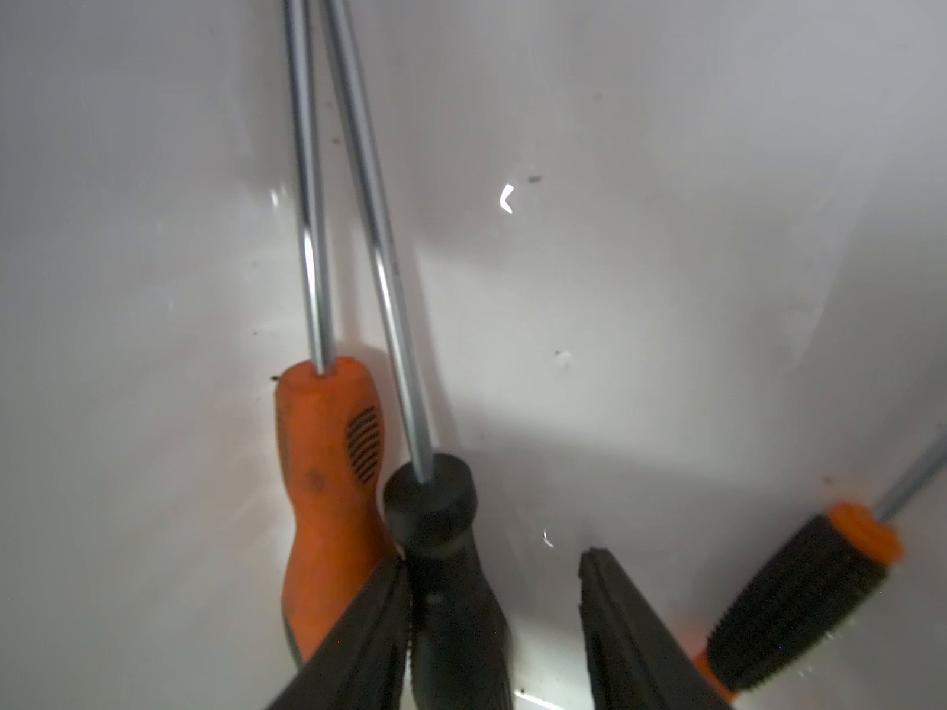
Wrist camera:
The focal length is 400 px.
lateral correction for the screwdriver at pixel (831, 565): 0.06 m right
